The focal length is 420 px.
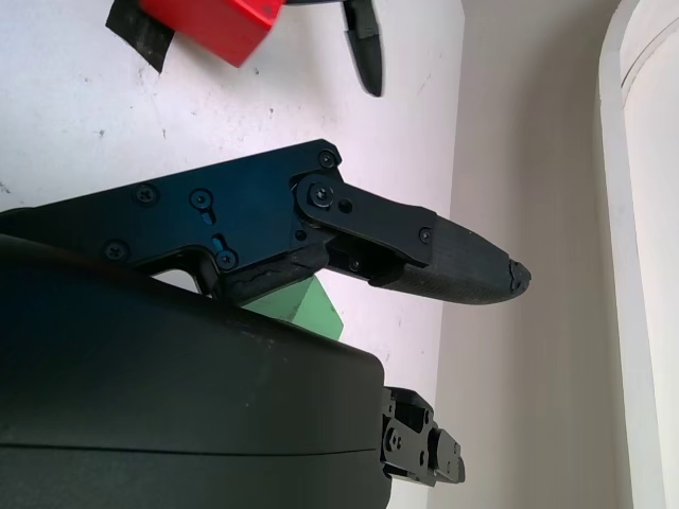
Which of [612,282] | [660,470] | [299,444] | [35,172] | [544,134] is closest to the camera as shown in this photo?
[299,444]

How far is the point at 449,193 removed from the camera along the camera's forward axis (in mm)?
673

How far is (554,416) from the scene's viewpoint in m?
0.514

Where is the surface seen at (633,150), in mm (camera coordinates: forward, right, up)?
(621, 430, 159)

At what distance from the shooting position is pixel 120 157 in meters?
0.160

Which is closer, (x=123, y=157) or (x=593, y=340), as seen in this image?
(x=123, y=157)

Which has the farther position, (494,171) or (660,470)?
(494,171)

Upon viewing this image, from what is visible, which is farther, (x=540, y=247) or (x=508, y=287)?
(x=540, y=247)

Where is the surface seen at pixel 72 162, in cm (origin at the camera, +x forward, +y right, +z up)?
(14.4, -9.6, 3.2)

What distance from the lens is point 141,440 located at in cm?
5.3

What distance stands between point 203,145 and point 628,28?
27.21 inches

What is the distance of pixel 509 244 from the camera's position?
2.041ft

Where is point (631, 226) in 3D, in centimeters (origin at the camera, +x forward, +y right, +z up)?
(48.9, 33.6, 3.5)

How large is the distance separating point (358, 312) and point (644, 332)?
1.055ft

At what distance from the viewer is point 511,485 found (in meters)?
0.504

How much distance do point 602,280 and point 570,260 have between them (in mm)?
48

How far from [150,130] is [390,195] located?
0.289 m

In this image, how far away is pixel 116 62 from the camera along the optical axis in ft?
0.526

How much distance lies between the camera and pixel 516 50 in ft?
2.516

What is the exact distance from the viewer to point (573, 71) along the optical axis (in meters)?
0.704

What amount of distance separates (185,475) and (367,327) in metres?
0.323

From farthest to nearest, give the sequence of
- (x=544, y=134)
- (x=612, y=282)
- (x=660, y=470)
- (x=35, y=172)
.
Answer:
(x=544, y=134) > (x=612, y=282) > (x=660, y=470) > (x=35, y=172)

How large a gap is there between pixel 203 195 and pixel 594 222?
0.637m
